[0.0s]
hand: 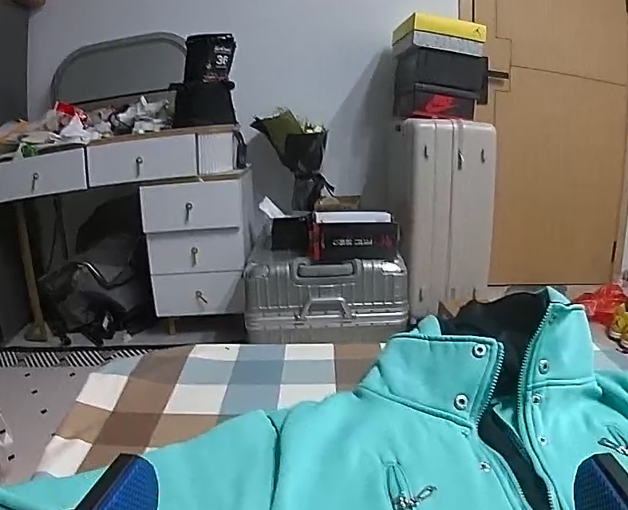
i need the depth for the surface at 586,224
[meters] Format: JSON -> {"estimate_m": 1.97}
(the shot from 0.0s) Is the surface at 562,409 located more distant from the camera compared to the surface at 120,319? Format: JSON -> {"estimate": false}
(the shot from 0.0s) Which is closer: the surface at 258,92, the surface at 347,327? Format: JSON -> {"estimate": "surface at 347,327"}
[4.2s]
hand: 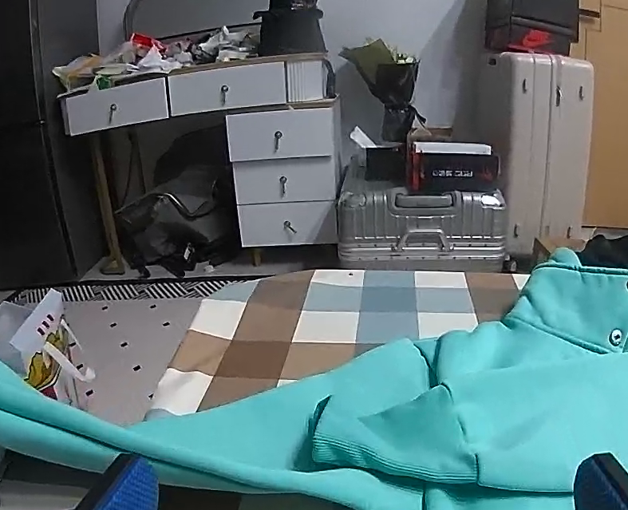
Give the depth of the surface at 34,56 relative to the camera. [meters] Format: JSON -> {"estimate_m": 1.37}
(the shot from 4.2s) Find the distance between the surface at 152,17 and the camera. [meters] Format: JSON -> {"estimate_m": 1.67}
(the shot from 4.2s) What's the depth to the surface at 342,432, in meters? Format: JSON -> {"estimate_m": 0.29}
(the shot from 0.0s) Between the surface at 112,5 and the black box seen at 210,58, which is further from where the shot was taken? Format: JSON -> {"estimate": "surface at 112,5"}
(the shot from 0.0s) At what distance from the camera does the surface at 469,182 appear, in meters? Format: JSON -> {"estimate_m": 1.43}
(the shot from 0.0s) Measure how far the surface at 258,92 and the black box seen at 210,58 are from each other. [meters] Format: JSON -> {"estimate_m": 0.38}
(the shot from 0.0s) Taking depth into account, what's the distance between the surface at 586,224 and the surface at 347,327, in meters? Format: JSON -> {"estimate_m": 1.35}
